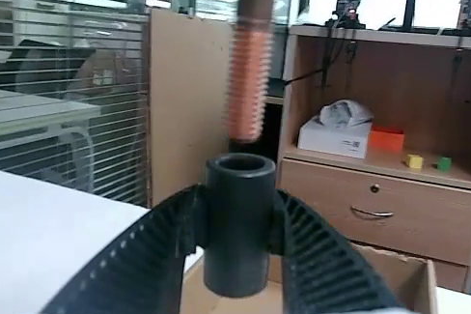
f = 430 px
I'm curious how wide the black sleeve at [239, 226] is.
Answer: 0.019 meters
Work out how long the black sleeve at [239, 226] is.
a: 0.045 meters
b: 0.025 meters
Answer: a
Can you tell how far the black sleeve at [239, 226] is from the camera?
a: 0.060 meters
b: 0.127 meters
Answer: b
